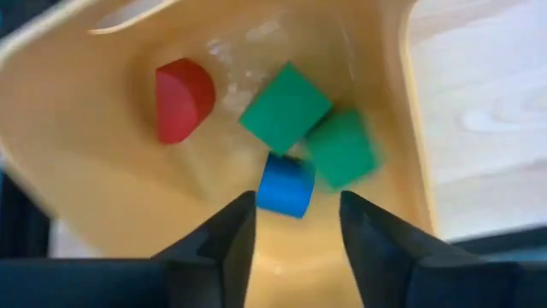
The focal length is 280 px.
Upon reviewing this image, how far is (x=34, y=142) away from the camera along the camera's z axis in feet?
0.331

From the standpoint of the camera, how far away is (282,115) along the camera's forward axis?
13.1 cm

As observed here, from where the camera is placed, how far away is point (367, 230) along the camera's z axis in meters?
0.081

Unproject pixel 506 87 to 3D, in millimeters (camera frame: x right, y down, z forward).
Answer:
(122, -36, 144)

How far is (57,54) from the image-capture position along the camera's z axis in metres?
0.094

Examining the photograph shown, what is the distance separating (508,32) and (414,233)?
0.125 m

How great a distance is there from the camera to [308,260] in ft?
0.712

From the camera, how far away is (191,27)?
13.7 cm

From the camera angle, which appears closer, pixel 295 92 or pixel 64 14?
pixel 64 14

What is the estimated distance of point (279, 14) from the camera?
13.5 centimetres

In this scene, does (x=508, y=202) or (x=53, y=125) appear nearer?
(x=53, y=125)

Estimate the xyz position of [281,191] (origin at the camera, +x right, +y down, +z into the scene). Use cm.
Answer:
(0.3, 1.8, 14.8)

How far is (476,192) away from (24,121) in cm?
23.7

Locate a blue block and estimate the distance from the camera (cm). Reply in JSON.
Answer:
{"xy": [286, 186], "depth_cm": 14.8}

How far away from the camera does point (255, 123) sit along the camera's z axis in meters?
0.135

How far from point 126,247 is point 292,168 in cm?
9.2

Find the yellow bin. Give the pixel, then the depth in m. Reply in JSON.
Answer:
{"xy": [103, 205], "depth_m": 0.126}

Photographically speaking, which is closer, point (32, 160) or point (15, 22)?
point (32, 160)

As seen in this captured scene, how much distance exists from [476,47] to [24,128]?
19.8cm
